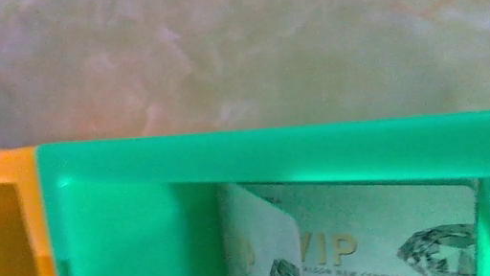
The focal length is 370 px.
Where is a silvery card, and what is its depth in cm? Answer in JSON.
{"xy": [388, 264], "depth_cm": 12.4}
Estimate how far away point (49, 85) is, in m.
0.208
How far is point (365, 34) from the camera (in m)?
0.131
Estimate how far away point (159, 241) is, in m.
0.129
